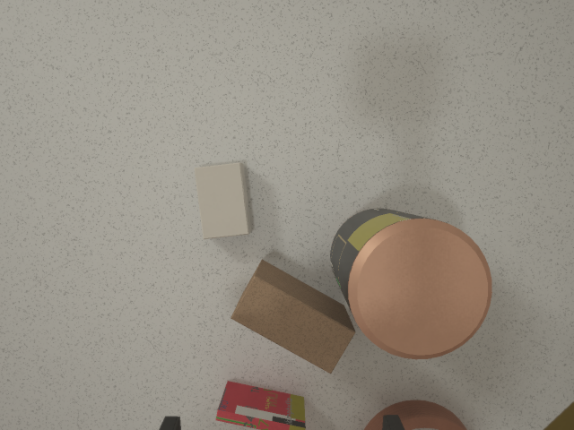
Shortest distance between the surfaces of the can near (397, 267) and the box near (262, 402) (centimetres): 9.1
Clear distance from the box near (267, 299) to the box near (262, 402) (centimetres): 4.9
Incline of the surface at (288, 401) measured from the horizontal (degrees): 90
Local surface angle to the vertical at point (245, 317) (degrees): 90
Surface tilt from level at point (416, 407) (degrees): 90
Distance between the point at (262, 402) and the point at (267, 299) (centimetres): 9.7
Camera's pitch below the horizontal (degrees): 86
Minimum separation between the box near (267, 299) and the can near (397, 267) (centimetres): 1.0
